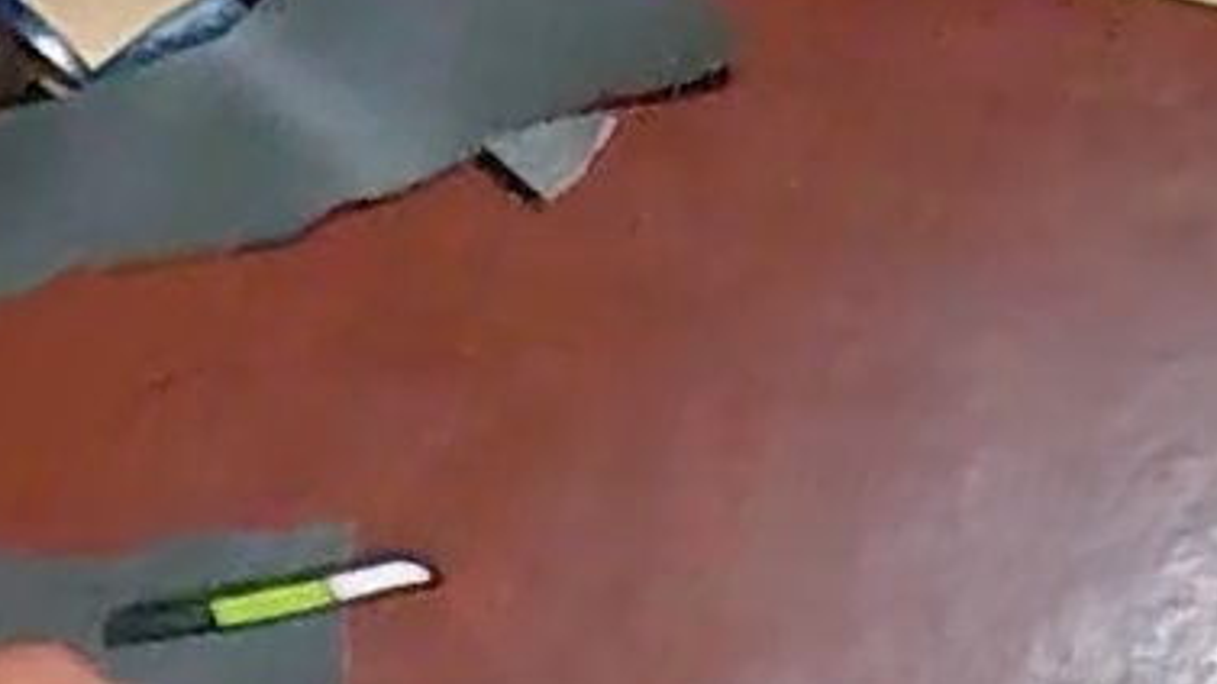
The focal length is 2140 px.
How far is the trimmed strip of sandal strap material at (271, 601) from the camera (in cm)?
52.0
